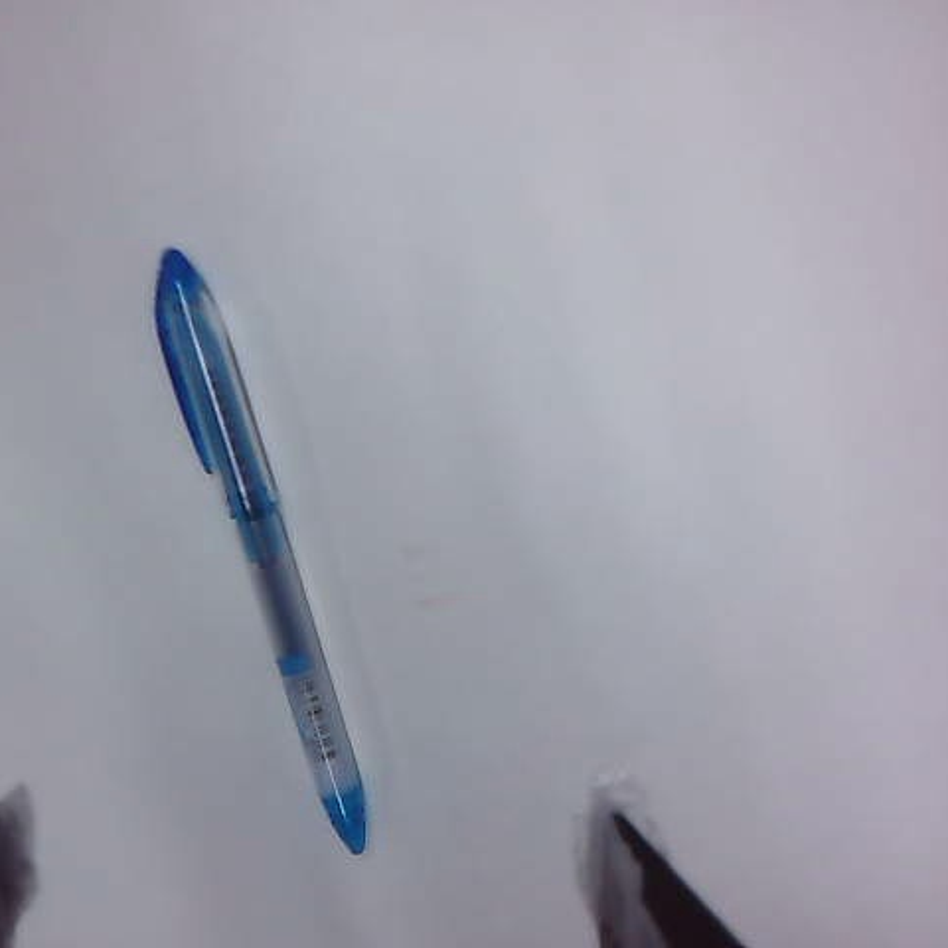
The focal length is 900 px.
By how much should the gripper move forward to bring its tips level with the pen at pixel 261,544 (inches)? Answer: 4.6
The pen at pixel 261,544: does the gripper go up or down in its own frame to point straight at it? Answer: down
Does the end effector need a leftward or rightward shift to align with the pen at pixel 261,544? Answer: left
